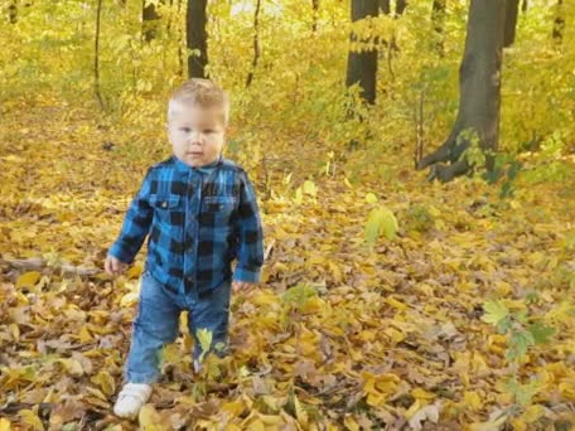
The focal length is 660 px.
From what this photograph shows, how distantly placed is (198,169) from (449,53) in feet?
34.4

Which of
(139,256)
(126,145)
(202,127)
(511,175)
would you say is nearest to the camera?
(202,127)

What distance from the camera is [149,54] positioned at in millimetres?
13252

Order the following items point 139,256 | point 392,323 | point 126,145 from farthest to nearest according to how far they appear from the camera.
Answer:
point 126,145 > point 139,256 > point 392,323

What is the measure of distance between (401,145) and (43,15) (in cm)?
1179

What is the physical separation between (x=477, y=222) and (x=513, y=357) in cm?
393

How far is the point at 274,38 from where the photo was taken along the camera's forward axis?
1534cm

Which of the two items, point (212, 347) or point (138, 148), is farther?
point (138, 148)

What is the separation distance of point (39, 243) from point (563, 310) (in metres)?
3.67

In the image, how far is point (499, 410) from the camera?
3043 millimetres

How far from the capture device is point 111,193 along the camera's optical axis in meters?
7.03

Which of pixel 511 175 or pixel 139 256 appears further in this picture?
pixel 511 175

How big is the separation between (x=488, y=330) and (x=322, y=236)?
204 centimetres

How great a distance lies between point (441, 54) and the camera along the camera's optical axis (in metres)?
11.2

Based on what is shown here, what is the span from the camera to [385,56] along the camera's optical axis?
13628mm

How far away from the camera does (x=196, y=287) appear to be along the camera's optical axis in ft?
9.59

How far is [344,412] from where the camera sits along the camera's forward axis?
9.85ft

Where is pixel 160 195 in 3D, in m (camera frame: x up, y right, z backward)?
(0.08, -0.54, -2.82)

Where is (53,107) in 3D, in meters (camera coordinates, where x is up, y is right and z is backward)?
(2.10, -4.55, -12.77)

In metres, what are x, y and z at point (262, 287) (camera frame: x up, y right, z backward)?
(-0.49, -0.17, -4.49)

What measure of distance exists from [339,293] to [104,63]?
11.7 meters

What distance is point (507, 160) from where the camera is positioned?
7927 mm
